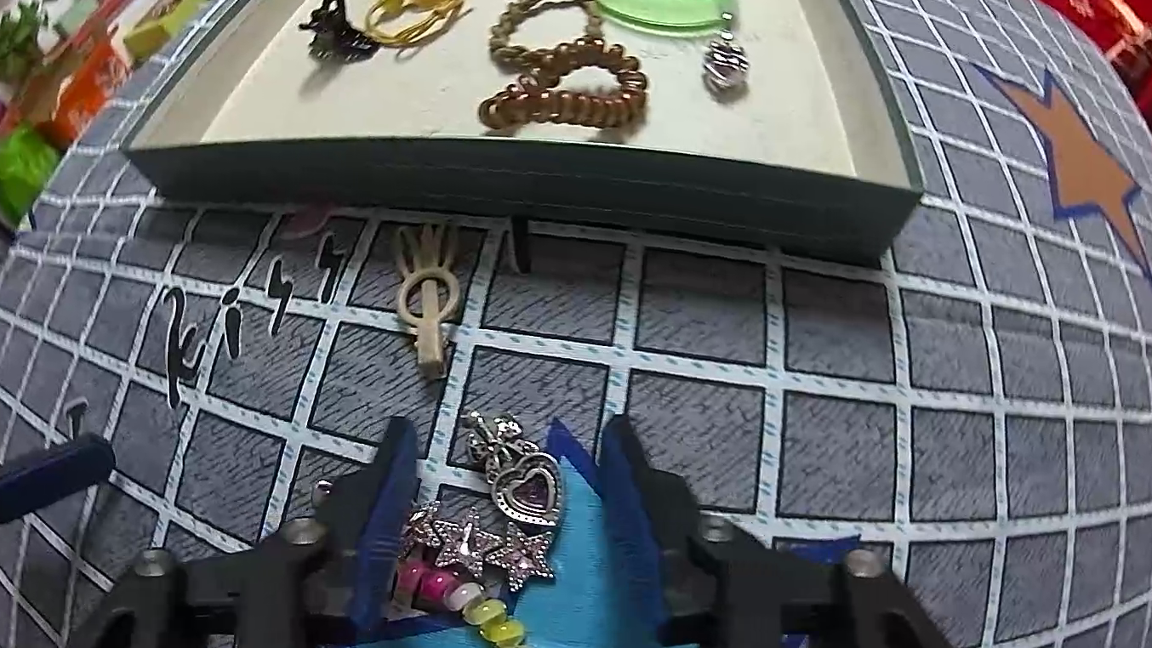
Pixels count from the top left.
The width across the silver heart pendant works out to 2cm.
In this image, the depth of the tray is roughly 20cm.
